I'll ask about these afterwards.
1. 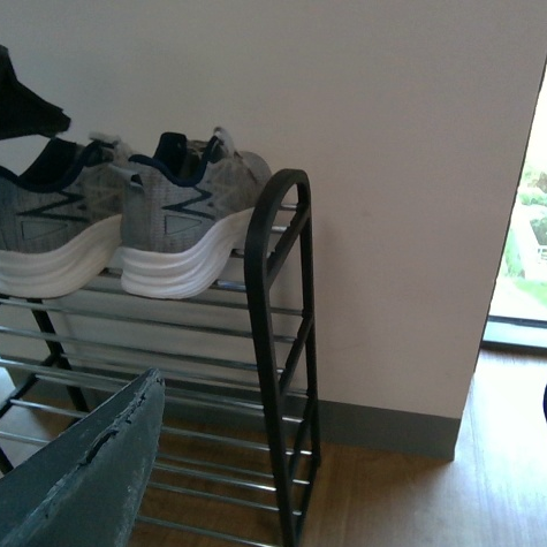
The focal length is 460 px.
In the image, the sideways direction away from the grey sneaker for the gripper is right.
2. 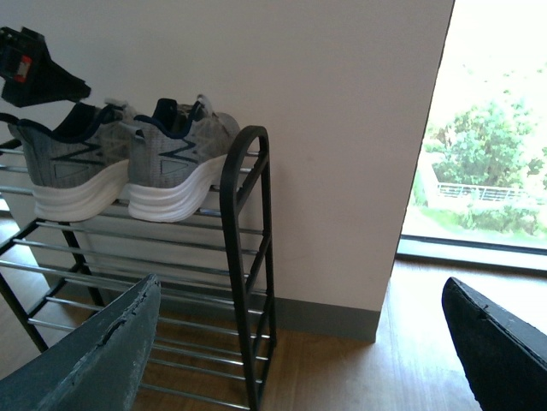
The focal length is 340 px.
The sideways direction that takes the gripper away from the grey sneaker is right.
